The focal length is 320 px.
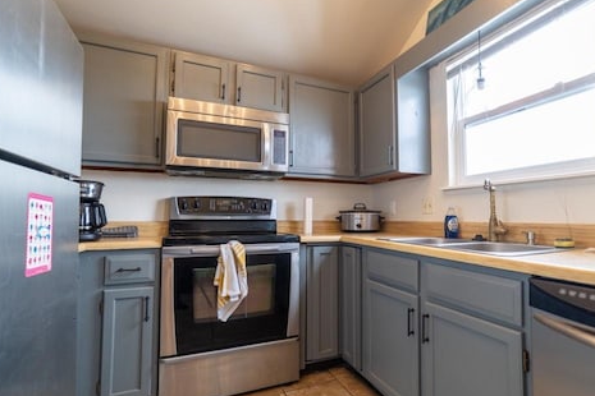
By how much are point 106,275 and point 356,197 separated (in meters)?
1.97

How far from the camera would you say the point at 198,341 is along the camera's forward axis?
1910 mm

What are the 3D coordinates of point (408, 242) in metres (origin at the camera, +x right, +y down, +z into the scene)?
(0.65, 0.25, 1.76)

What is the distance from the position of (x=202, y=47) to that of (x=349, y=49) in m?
1.14

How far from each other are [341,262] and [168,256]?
1077mm

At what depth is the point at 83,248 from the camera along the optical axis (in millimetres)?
1769

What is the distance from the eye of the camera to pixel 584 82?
1322 mm

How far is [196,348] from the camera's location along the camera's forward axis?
1906 millimetres

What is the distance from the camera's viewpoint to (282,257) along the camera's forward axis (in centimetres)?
208

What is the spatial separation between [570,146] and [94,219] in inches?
102

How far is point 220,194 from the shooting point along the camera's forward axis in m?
2.58

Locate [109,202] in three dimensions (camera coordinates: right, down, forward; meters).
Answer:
(-1.27, 0.03, 2.40)

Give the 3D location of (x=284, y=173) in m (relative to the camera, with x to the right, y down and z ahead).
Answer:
(-0.08, -0.18, 2.42)

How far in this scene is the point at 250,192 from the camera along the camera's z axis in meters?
2.65

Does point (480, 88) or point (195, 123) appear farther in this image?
point (195, 123)

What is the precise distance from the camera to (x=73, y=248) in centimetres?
128

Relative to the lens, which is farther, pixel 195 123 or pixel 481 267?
pixel 195 123

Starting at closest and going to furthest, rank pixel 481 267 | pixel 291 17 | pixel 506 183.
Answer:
pixel 481 267
pixel 506 183
pixel 291 17

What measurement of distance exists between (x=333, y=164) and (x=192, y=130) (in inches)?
42.5

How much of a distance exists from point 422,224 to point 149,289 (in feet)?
5.92

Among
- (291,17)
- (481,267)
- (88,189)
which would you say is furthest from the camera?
(291,17)

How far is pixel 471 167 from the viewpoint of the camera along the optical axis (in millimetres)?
1945
